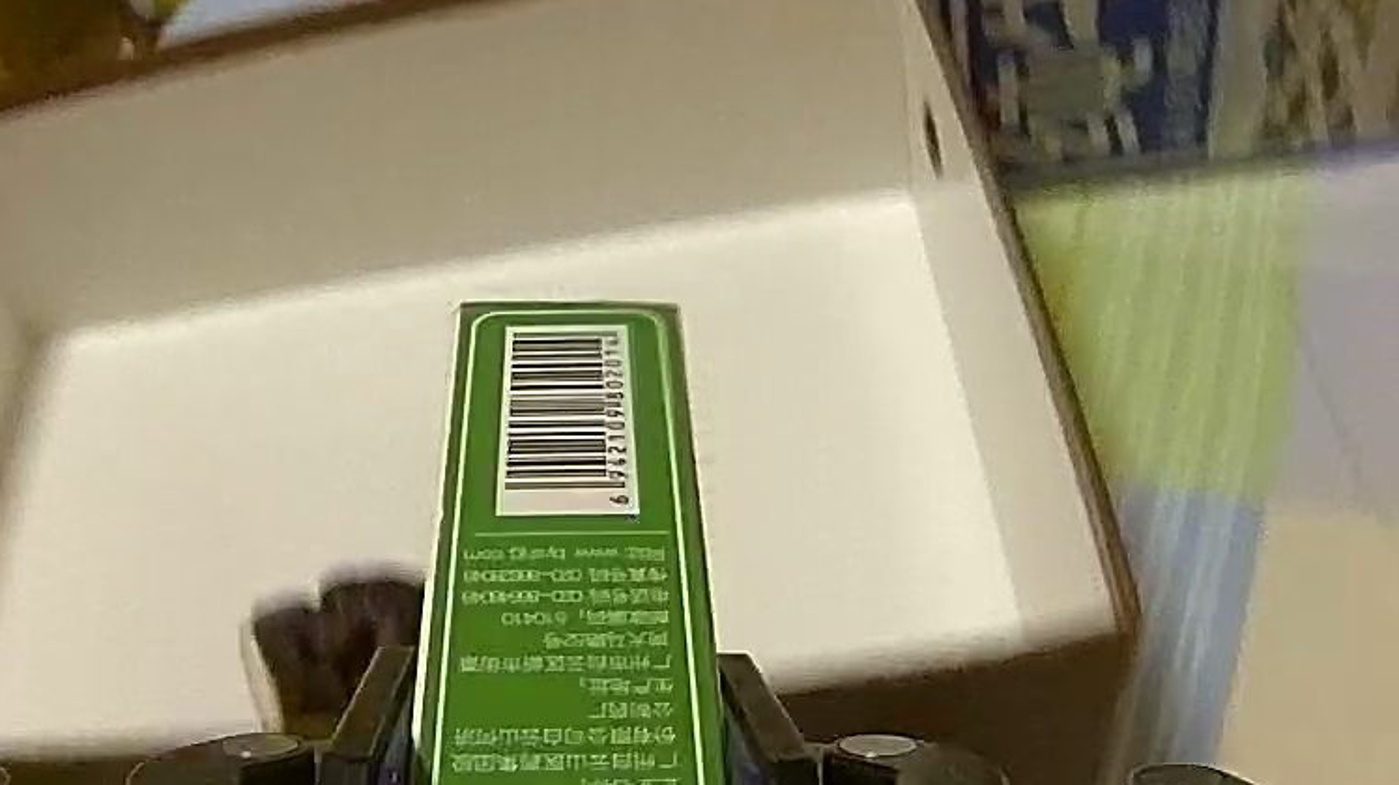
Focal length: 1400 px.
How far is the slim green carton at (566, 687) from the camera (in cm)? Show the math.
Real span ~ 2.7 cm
Edges: (418, 687), (719, 687)
Apparent span = 719 - 418 = 301 px
Distance from the camera = focal length * real span / apparent span = 1400 * 2.7 / 301 = 12.6 cm
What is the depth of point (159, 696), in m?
0.400
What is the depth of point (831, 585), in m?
0.379
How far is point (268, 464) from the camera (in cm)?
45.5
